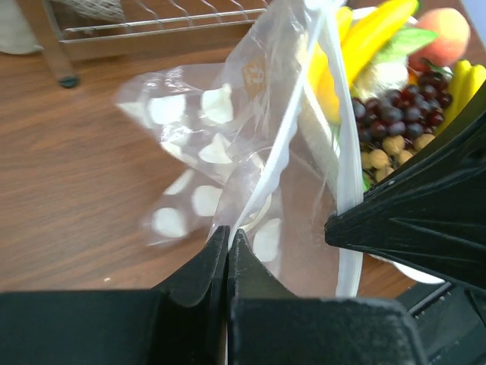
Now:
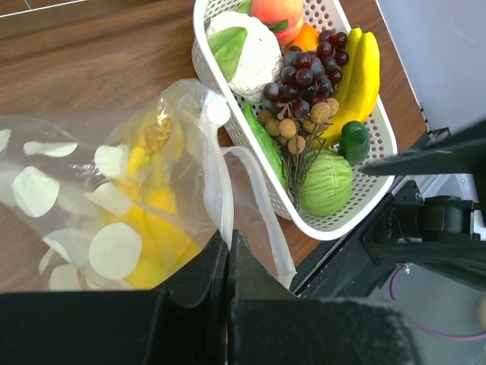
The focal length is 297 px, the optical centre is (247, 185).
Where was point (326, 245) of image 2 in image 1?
[424, 289]
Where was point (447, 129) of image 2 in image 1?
out of view
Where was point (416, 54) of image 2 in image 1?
out of view
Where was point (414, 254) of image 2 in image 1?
moved
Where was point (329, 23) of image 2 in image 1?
hidden
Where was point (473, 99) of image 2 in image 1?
out of view
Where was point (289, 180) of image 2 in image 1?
hidden
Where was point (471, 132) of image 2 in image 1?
moved
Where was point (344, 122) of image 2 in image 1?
hidden
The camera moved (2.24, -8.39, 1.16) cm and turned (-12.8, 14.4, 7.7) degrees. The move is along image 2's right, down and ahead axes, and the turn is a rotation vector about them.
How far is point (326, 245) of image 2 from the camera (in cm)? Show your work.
Match in image 1: (424, 289)
Lens distortion: small
Without the rotation = (424, 289) rotated by (12.8, -14.4, -7.7) degrees = (336, 196)
Parallax in y = 196 − 245 = -49 px
Pixels from centre = 196 − 185 = 11 px
Depth = (focal length × move down − pixels from centre × move ahead) / parallax = (297 × (-8.39) − 11 × 1.16) / (-49) = (-2491.83 − 12.76) / (-49) = -2504.59 / (-49) = 51.1 cm
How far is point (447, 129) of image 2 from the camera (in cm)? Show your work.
Match in image 1: out of view, so can't triangulate
Estimated depth ≈ 70.4 cm
